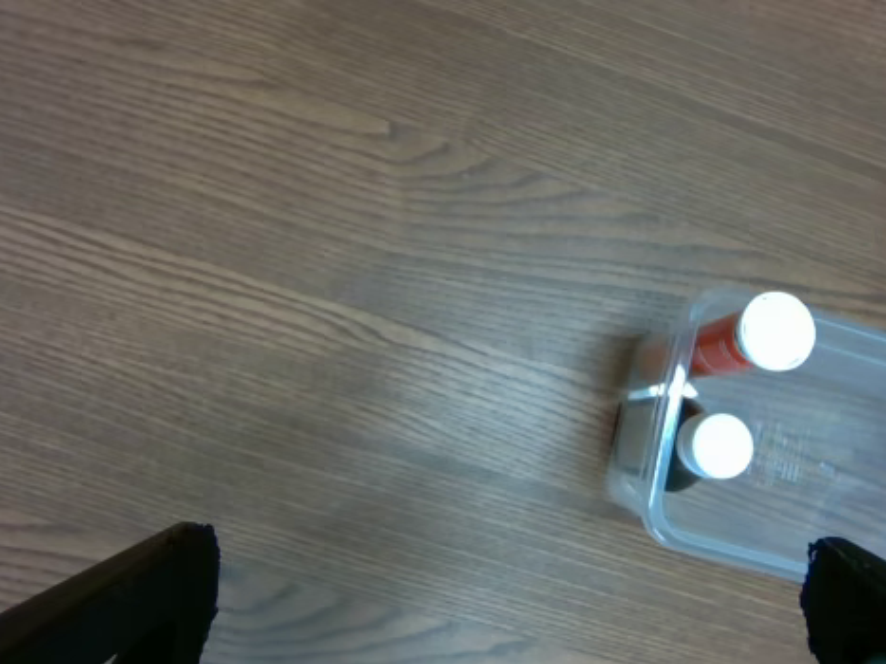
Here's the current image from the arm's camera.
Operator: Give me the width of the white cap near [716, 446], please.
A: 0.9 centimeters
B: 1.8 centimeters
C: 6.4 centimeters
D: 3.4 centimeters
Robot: D
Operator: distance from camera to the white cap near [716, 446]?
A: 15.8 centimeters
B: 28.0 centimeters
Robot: B
